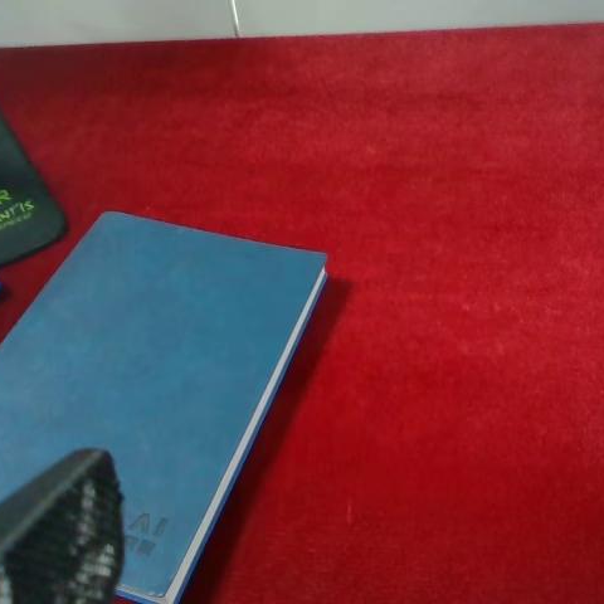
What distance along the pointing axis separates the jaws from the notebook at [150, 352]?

approximately 11.2 inches

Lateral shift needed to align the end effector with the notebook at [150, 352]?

left by 4.9 inches

